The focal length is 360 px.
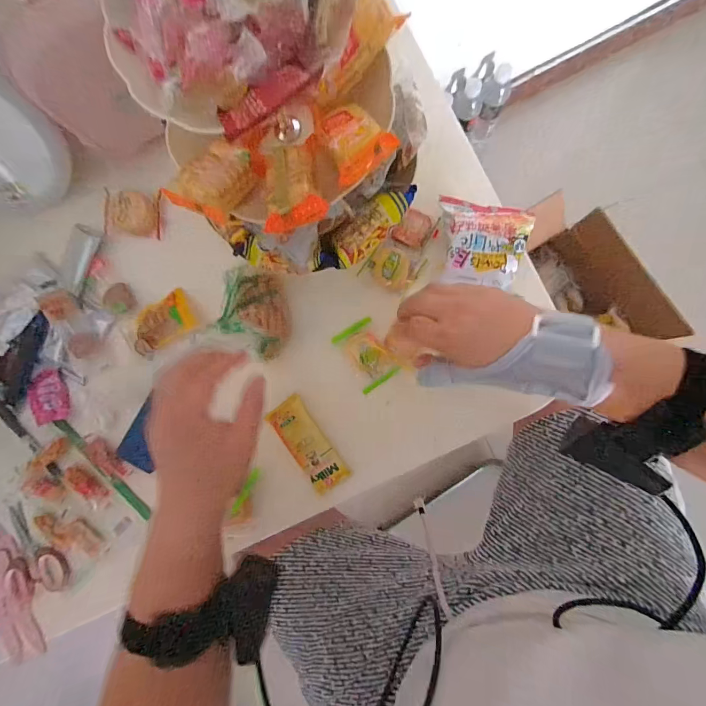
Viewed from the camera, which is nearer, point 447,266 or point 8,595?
point 447,266

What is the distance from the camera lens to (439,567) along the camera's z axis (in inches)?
18.27

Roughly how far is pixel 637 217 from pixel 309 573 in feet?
3.99

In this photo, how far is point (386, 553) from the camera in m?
0.49

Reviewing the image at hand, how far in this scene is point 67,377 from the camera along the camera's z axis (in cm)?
45.2

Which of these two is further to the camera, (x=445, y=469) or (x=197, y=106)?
(x=445, y=469)

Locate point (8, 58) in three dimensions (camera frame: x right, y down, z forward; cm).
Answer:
(-31.3, -26.8, 33.1)

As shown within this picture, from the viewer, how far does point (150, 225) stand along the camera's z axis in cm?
45.2

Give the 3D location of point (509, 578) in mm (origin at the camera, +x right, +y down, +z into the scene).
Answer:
(175, 251, 406)

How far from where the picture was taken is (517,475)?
47.5cm

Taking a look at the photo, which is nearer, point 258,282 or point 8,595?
point 258,282

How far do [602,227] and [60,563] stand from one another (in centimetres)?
99.4

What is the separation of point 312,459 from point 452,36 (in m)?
1.31

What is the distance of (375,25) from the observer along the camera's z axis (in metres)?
0.27

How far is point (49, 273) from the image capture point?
462mm

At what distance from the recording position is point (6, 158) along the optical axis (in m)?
0.64

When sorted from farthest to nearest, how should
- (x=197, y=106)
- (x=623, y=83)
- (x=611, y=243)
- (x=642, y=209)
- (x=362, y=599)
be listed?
1. (x=642, y=209)
2. (x=623, y=83)
3. (x=611, y=243)
4. (x=362, y=599)
5. (x=197, y=106)

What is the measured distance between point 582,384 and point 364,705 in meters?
0.40

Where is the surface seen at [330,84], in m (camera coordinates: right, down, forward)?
(-0.019, -0.223, 0.301)

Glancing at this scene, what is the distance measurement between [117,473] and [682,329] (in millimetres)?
928

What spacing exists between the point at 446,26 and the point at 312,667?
1543mm

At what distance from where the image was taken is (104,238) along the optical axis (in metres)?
0.45

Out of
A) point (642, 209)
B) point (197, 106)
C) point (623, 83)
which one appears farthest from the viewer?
point (642, 209)
